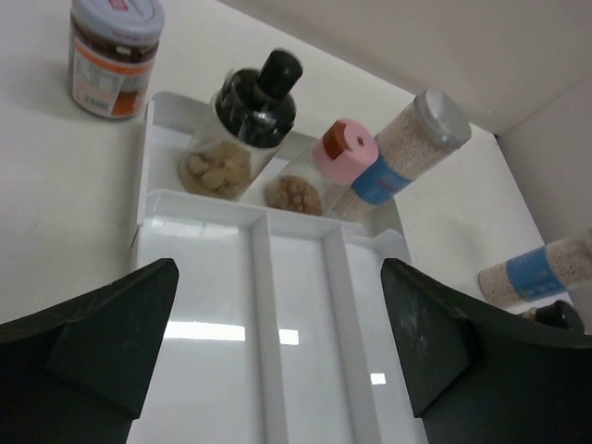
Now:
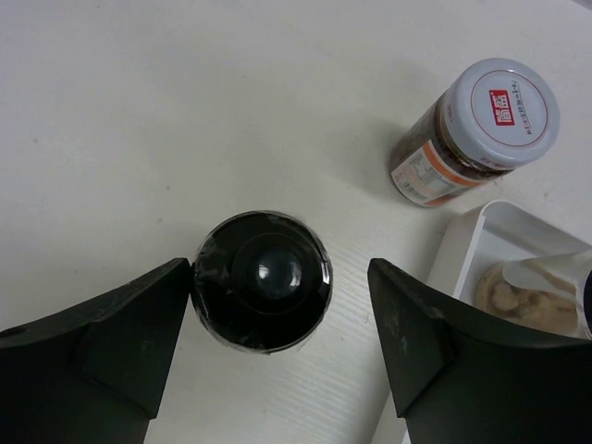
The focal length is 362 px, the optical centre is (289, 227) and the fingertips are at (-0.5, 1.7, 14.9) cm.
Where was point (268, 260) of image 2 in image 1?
out of view
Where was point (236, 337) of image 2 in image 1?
out of view
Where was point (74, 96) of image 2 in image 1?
out of view
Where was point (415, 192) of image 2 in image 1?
[97, 103]
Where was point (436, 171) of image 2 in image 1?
[95, 66]
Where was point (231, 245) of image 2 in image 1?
out of view
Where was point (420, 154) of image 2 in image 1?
[77, 56]
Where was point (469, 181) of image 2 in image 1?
[123, 68]
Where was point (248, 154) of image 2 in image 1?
out of view
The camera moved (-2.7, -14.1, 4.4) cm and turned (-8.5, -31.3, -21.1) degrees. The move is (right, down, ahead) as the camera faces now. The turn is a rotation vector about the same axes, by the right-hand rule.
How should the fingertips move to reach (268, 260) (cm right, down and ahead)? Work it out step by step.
In image 1: out of view, so can't triangulate
Depth ≈ 12.9 cm
Right of the camera = (x - centre x) * depth / focal length = (268 - 289) * 12.9 / 362 = -0.7 cm
Down from the camera = (y - centre y) * depth / focal length = (260 - 227) * 12.9 / 362 = 1.2 cm
From the fingertips = (right, down, depth) - fingertips = (-0.7, 1.2, 12.9) - (-0.5, 1.7, 14.9) = (-0.2, -0.5, -2.0) cm
Between the fingers? no
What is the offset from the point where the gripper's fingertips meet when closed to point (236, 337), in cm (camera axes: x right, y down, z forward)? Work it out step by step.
In image 1: out of view, so can't triangulate
Depth ≈ 13.3 cm
Right of the camera = (x - centre x) * depth / focal length = (236 - 289) * 13.3 / 362 = -1.9 cm
Down from the camera = (y - centre y) * depth / focal length = (337 - 227) * 13.3 / 362 = 4.0 cm
From the fingertips = (right, down, depth) - fingertips = (-1.9, 4.0, 13.3) - (-0.5, 1.7, 14.9) = (-1.4, 2.3, -1.6) cm
Between the fingers? maybe
